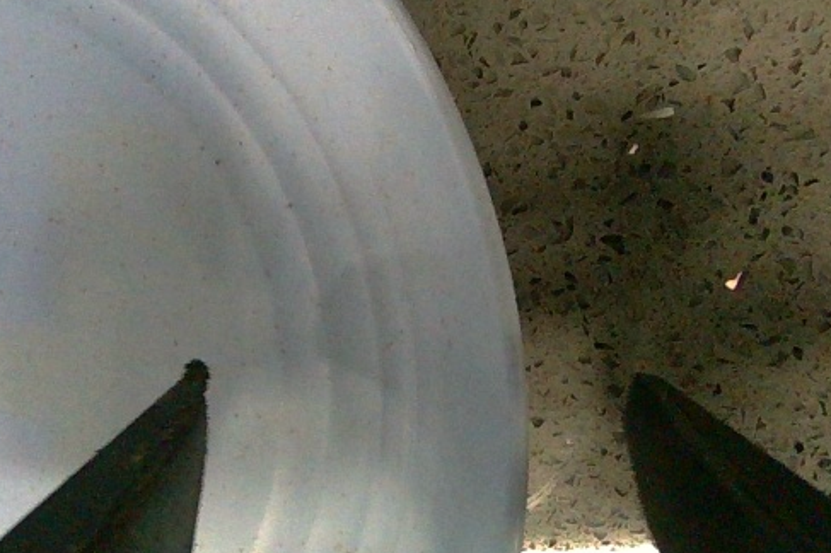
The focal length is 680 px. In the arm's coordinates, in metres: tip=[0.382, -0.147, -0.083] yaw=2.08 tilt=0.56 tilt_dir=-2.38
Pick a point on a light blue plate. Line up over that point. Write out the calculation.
Light blue plate: pixel (63, 166)
Going straight down, the gripper lands at: (410, 389)
Gap right in the image ≈ -0.062 m
Gap up in the image ≈ 0.035 m
Image right, in the arm's axes = (cos(yaw), sin(yaw)) = (cos(2.08), sin(2.08)) = (-0.487, 0.873)
Image up, in the arm's axes = (-sin(yaw), cos(yaw)) = (-0.873, -0.487)
Move = gap right × image right + gap up × image up = -0.062 × (-0.487, 0.873) + 0.035 × (-0.873, -0.487) = (0.000, -0.071) m
New position = tip + move = (0.382, -0.147) + (0.000, -0.071) = (0.382, -0.218) m
Length of the move = √(0.000² + (-0.071)²) = 0.071 m
Lined up before the move (within 0.02 m)? 0.071 ≥ 0.02, so no
